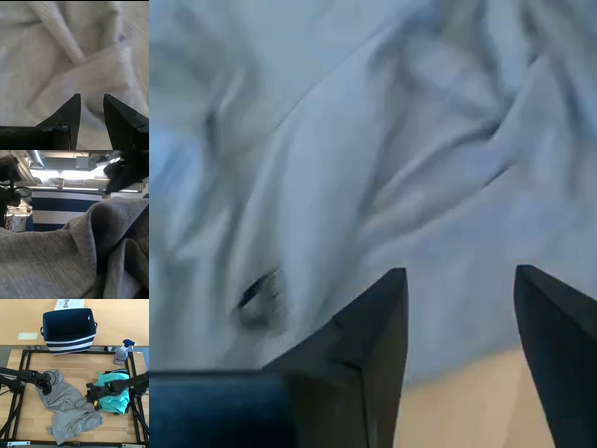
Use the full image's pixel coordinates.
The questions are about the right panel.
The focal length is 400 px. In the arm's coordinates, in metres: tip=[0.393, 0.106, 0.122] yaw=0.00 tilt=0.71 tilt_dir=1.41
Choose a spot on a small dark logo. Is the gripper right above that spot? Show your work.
Small dark logo: pixel (257, 293)
Going straight down, the gripper lands at: (409, 332)
Error right in the picture ≈ -0.084 m
Error up in the picture ≈ 0.020 m
Picture right, in the arm's axes = (cos(yaw), sin(yaw)) = (cos(0.00), sin(0.00)) = (1.000, 0.000)
Picture up, in the arm's axes = (-sin(yaw), cos(yaw)) = (0.000, 1.000)
Move = error right × picture right + error up × picture up = -0.084 × (1.000, 0.000) + 0.020 × (0.000, 1.000) = (-0.084, 0.020) m
New position = tip + move = (0.393, 0.106) + (-0.084, 0.020) = (0.309, 0.126) m
Distance to move = √((-0.084)² + 0.020²) = 0.086 m
Lined up (within 0.02 m)? 0.086 ≥ 0.02, so no
